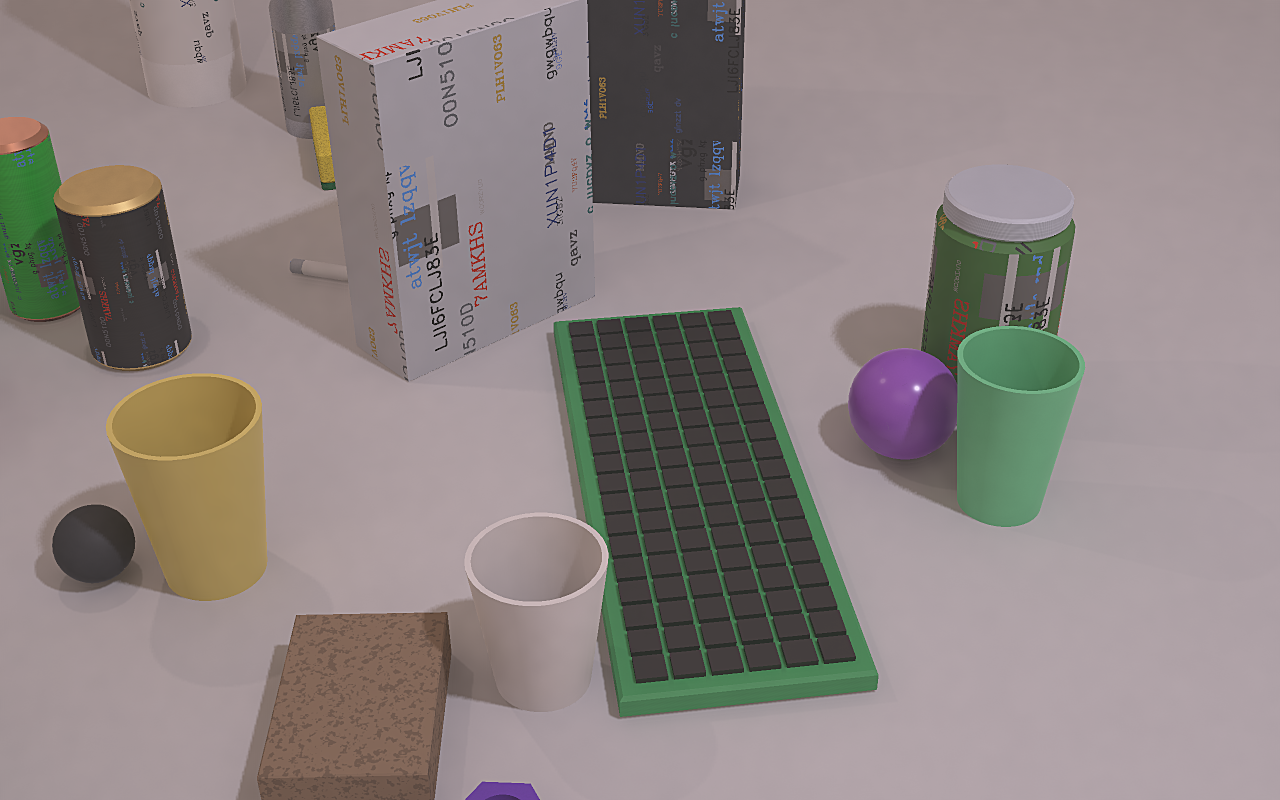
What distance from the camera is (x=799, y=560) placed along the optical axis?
83.5 centimetres

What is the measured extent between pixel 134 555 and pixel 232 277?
31.3 centimetres

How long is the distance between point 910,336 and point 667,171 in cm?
25.4

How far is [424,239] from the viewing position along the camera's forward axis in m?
0.969

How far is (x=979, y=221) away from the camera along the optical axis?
0.889 m

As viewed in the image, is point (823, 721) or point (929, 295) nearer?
point (823, 721)

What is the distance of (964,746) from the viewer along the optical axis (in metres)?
0.747

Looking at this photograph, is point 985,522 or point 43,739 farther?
point 985,522

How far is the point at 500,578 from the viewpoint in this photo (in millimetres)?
774

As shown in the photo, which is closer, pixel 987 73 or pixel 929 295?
pixel 929 295

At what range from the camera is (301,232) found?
118.3 centimetres

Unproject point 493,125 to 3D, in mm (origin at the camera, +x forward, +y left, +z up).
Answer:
(968, 92, 172)

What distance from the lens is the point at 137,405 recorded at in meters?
0.820

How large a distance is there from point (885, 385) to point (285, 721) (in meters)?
0.390

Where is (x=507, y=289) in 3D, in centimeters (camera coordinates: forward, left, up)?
(103.7, 8.9, 7.4)

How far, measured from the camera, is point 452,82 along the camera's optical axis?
3.056ft

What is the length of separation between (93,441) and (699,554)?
394mm
